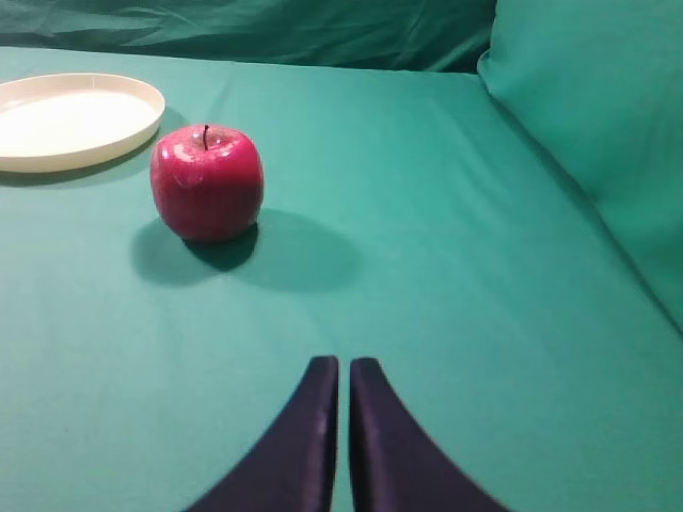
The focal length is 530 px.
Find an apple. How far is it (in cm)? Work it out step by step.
Position in the image: (207, 168)
Endpoints: (207, 125), (207, 241)
Size in pixels = 241 - 125 = 116 px
Real size ≈ 7.9 cm
Distance = focal length * real size / size in pixels = 530 * 7.9 / 116 = 36.1 cm
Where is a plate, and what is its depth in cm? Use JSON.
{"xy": [72, 120], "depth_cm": 50.9}
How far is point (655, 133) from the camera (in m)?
0.342
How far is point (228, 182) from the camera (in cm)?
33.5
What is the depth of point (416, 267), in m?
0.365
